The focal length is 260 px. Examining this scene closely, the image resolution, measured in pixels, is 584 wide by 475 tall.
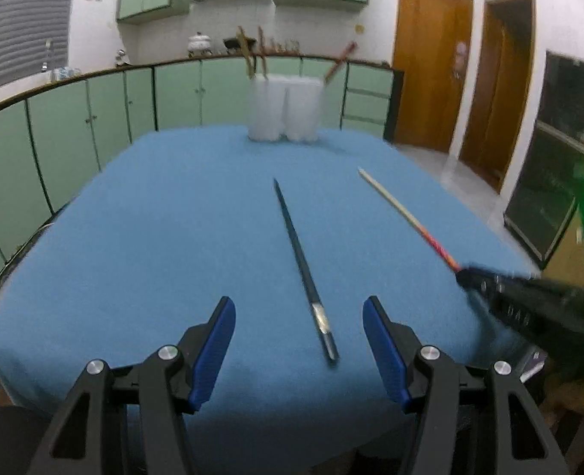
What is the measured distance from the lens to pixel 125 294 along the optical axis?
16.8 cm

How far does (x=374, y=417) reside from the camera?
0.373 feet

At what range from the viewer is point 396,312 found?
17.4 cm

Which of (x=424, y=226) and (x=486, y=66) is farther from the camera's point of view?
(x=486, y=66)

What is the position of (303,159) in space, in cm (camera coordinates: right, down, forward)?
(1.9, -12.2, 40.3)

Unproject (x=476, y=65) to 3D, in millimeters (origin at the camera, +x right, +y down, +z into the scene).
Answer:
(1938, -1827, 1819)

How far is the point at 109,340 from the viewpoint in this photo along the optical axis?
134 mm

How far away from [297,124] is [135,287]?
16.29 inches

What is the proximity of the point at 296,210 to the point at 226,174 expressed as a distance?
0.127m

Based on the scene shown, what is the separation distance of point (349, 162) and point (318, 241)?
23.1 cm

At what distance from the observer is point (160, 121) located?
204.4 centimetres

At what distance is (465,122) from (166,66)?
3.036 metres

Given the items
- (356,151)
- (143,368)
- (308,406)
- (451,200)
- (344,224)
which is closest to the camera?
(143,368)

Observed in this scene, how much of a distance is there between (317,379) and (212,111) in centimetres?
230.0

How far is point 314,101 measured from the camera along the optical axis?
442mm

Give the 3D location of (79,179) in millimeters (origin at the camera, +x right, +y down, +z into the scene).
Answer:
(-1318, -357, 1211)

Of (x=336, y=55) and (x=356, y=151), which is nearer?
(x=356, y=151)

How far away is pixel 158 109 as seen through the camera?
197.0 cm

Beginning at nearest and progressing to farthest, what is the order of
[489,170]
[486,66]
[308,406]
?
1. [308,406]
2. [486,66]
3. [489,170]

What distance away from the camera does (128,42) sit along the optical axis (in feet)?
5.857

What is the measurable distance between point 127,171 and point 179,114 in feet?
6.771

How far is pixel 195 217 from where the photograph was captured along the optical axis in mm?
255

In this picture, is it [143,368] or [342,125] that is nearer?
[143,368]
